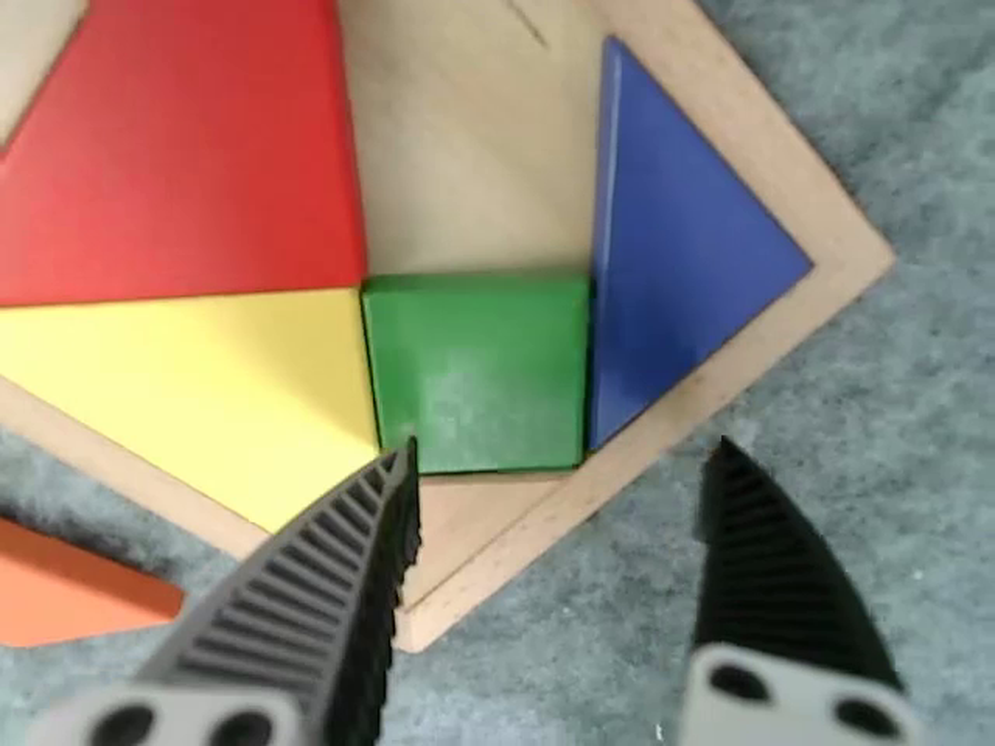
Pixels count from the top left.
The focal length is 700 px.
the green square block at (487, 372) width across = 1.4 inches
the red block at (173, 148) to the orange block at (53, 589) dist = 3.6 inches
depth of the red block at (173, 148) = 3.9 inches
